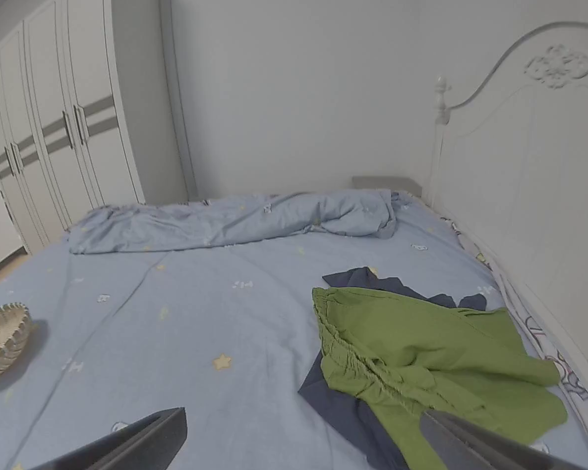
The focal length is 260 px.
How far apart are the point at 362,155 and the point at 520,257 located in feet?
4.209

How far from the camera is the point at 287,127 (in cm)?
165.1

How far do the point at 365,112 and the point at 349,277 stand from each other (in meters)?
1.333

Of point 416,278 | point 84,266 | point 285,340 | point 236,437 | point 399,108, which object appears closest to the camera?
point 236,437

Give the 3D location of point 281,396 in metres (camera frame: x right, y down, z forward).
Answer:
(-0.020, 0.237, 0.330)

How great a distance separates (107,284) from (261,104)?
4.585 feet

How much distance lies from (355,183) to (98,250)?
1363mm

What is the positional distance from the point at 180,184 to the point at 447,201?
1664 millimetres

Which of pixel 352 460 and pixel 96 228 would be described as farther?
pixel 96 228

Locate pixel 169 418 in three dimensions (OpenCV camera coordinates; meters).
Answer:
(-0.044, 0.060, 0.068)

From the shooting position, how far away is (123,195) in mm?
1401

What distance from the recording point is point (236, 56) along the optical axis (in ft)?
4.900

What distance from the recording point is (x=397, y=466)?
20.7 centimetres

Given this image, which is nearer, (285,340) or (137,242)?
(285,340)

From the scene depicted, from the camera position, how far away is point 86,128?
1234 mm

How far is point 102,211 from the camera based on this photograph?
1158 mm

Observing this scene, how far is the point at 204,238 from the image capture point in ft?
2.778

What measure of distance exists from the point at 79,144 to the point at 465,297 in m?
1.953

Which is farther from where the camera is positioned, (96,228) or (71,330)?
(96,228)

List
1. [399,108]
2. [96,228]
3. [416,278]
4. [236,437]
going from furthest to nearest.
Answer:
[399,108] > [96,228] > [416,278] > [236,437]

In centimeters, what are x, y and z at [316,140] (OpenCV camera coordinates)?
(14.0, -61.4, 166.5)

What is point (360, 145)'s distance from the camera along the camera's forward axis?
64.68 inches

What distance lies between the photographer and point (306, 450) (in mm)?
250
